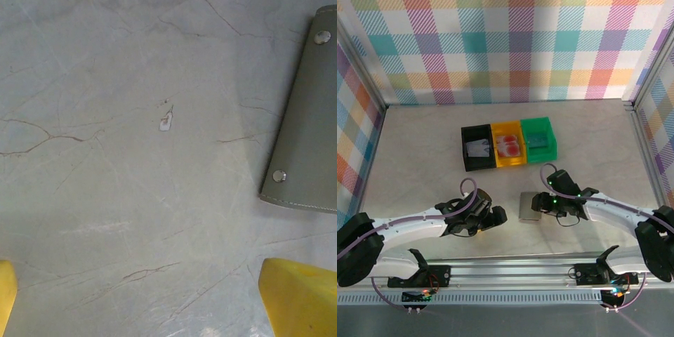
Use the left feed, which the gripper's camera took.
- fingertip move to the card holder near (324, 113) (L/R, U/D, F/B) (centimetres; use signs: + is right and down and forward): [9.9, -3.6, 7.3]
